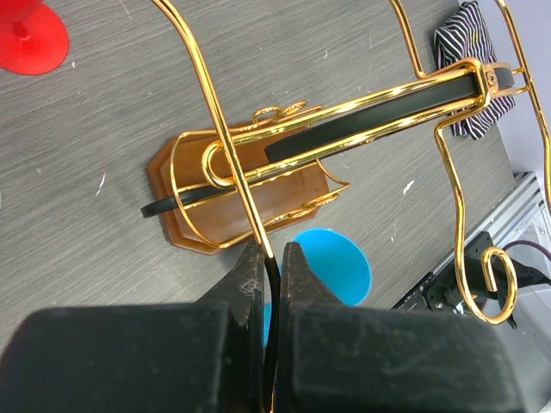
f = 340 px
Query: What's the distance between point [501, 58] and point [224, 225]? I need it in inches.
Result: 24.8
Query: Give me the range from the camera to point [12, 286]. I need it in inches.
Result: 12.6
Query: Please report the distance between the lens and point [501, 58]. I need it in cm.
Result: 64.1
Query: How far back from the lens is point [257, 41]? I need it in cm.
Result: 42.8
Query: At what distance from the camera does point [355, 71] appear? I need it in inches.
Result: 19.7
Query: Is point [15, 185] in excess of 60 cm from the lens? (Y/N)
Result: N.
